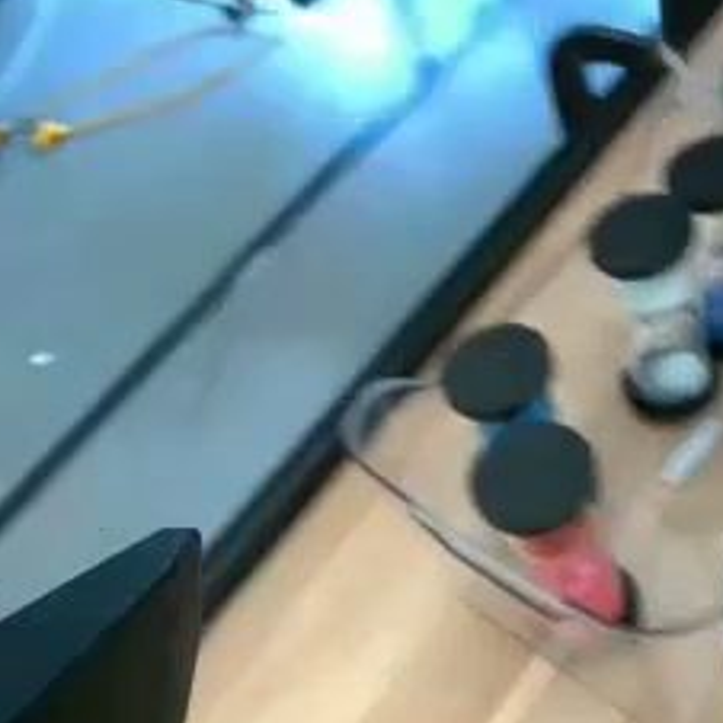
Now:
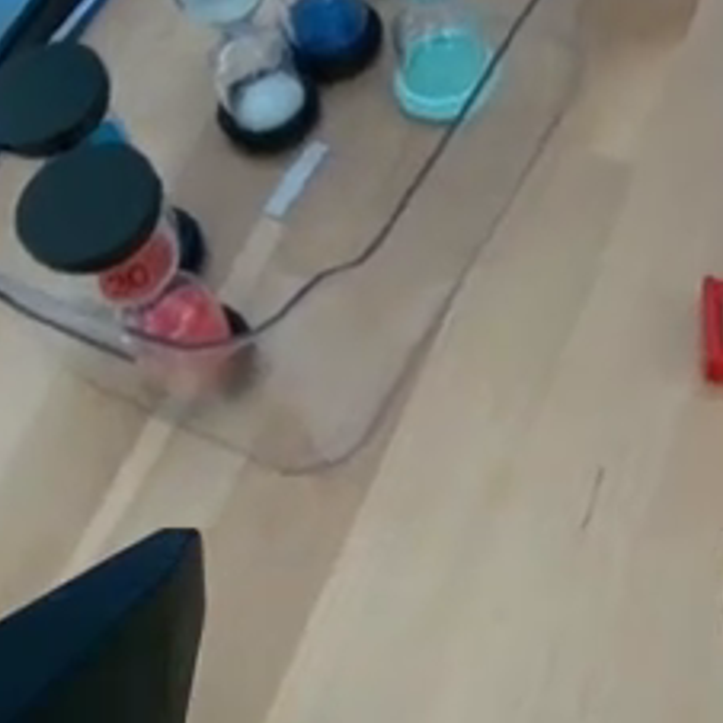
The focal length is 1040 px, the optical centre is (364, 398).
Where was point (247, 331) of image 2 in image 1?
[641, 599]
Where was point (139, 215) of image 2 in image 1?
[573, 493]
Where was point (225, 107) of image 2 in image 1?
[632, 376]
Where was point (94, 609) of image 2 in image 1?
on the gripper
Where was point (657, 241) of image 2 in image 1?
out of view
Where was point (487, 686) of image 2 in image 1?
out of view
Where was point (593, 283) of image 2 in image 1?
out of view
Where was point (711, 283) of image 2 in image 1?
out of view
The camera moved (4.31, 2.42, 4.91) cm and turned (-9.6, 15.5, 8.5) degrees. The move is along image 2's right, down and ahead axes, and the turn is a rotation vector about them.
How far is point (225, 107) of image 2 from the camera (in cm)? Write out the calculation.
Same point in image 1: (632, 376)
Lens distortion: small
Corrected for the turn = (632, 376) rotated by (9.6, -15.5, -8.5) degrees = (329, 184)
Disparity in x = 329 - 225 = 104 px
Pixels from centre = 329 - 364 = -35 px
Depth = (focal length * move right - pixels from centre * move ahead) / disparity = (1040 * 4.31 - (-35) * 4.91) / 104 = (4482.4 - (-171.85)) / 104 = 4654.25 / 104 = 44.8 cm
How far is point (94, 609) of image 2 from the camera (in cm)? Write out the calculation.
Same point in image 1: it moves with the camera, so can't triangulate
Depth: about 8.4 cm
